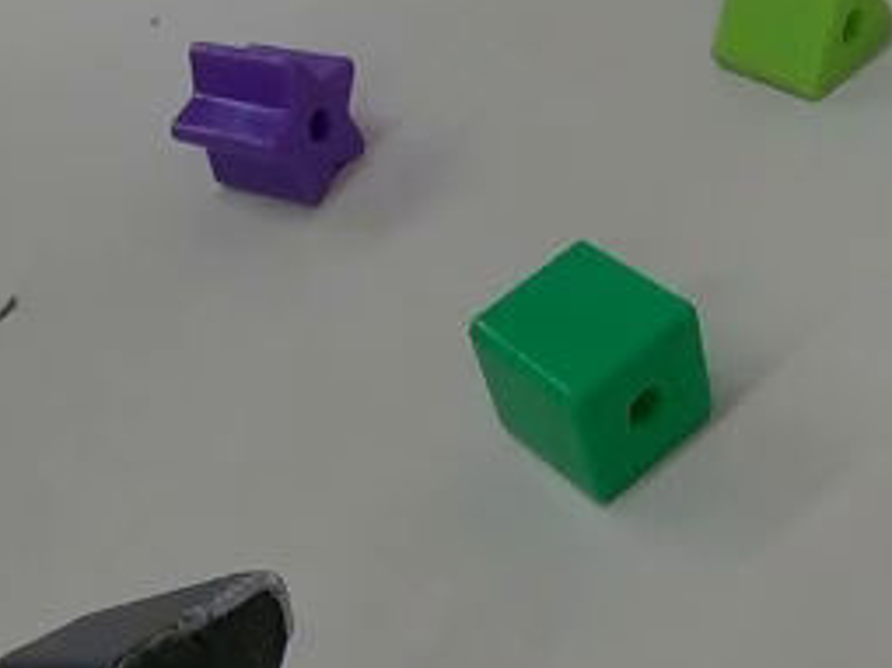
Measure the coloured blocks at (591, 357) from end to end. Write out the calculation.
Actual span ≈ 3.9 cm
Edges: (526, 278), (670, 454)
Span in pixels = sqrt((670 - 526)^2 + (454 - 278)^2) = 227 px
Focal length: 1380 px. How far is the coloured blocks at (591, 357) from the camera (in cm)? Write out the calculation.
Depth = focal length * actual span / span in pixels = 1380 * 3.9 / 227 = 23.7 cm
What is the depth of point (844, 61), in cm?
30.4
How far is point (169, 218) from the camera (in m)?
0.31
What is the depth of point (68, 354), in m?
0.29
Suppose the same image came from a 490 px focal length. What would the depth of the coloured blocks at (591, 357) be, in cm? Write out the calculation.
Depth = focal length * actual span / span in pixels = 490 * 3.9 / 227 = 8.4 cm
